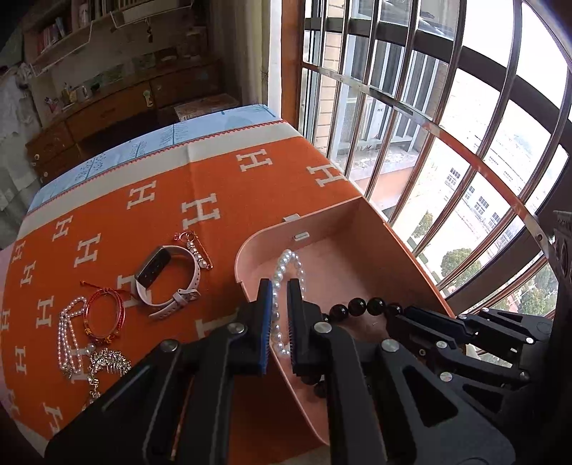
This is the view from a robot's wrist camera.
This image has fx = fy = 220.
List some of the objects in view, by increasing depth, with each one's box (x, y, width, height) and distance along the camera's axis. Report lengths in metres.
1. red string bracelet: [80, 281, 48, 63], 0.139 m
2. silver jewelry: [174, 230, 39, 40], 0.214 m

